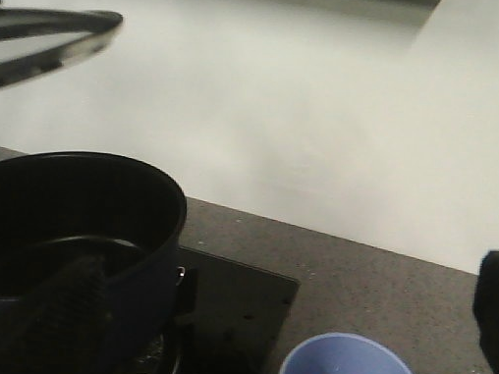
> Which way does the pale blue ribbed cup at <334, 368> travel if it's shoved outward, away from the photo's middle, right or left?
Right
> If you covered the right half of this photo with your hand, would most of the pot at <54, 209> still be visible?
Yes
